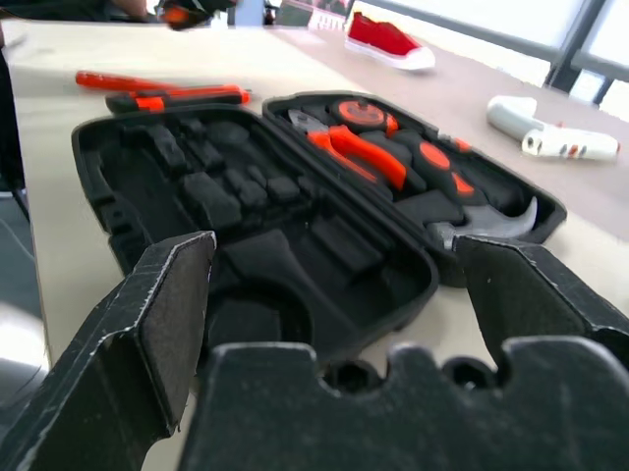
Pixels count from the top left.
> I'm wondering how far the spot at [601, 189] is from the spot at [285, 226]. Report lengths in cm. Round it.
roughly 35 centimeters
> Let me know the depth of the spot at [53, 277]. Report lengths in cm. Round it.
roughly 20 centimeters
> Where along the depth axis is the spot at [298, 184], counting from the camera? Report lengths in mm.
roughly 266 millimeters
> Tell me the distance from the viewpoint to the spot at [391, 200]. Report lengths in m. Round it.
roughly 0.26 meters
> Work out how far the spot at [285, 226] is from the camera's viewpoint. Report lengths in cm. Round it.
roughly 24 centimeters
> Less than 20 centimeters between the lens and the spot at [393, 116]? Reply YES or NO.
NO
